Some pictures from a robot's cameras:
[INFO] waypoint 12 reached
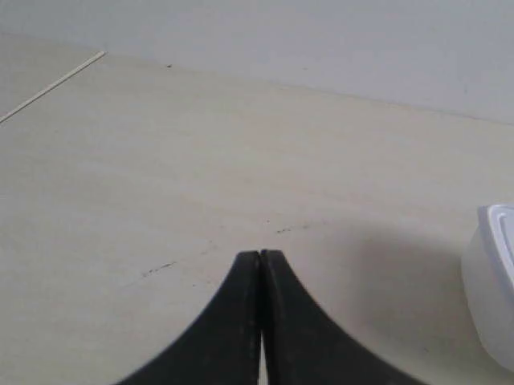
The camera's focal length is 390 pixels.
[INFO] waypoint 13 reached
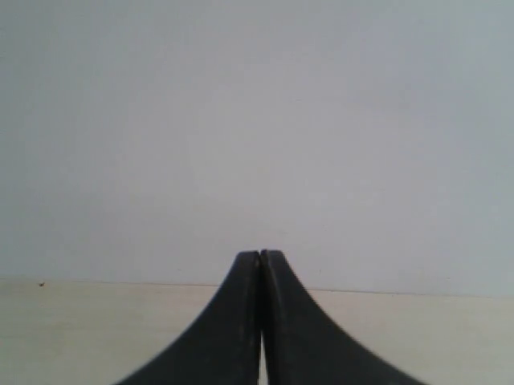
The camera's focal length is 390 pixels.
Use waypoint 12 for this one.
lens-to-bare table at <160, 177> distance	420 mm.
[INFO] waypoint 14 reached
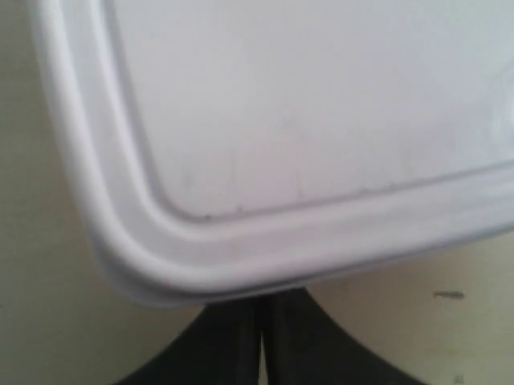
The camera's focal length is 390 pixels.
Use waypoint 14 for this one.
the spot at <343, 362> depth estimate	64 mm.
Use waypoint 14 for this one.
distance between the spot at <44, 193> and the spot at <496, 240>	178 mm.
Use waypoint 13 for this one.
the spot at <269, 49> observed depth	546 mm.
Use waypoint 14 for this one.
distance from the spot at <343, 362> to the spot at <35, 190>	115 mm.
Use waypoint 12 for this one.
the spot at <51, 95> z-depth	531 mm.
